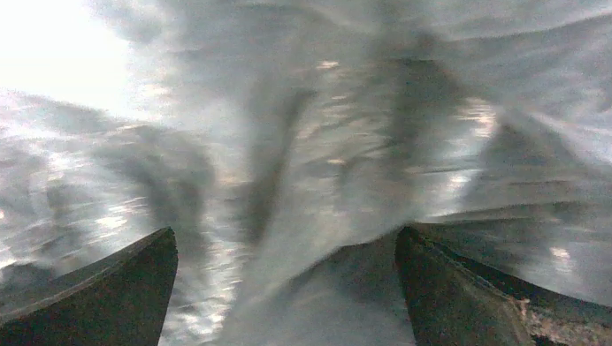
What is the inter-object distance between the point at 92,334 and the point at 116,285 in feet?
0.05

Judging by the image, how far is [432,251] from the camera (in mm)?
115

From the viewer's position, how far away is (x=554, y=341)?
0.201ft

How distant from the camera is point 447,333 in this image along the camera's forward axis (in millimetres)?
102

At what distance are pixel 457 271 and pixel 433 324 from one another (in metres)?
0.02

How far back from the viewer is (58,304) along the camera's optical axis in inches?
2.88

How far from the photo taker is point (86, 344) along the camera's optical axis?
79mm

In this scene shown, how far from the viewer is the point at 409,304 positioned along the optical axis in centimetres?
13.4

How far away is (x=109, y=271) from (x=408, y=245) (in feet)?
0.32

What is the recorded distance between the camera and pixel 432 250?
4.56 inches

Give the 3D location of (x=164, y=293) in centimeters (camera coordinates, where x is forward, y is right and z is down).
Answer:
(12.9, -4.9, 4.2)

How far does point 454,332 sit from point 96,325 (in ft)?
0.29

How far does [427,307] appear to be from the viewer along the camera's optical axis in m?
0.12

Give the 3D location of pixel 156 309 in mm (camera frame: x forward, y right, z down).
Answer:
(121, -49, 45)

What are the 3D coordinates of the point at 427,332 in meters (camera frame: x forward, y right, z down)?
(0.116, 0.037, 0.049)

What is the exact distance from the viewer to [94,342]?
8.3 cm
